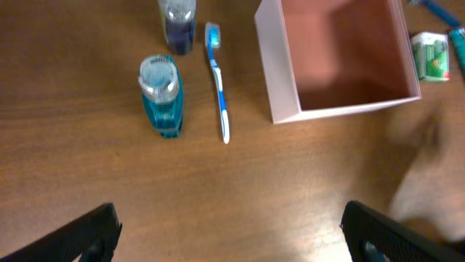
In which horizontal direction in the image must the toothbrush at (x=212, y=28) be moved to line up with the gripper? Answer in JSON.
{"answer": "right"}

Looking at this image, if the gripper moves 18 centimeters forward, will the fingertips travel beyond the bottle at (x=182, y=25)? Answer in JSON.
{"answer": false}

Is moving left what the bottle at (x=182, y=25) must do to come in line with the stationary gripper? Answer in JSON.
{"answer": false}

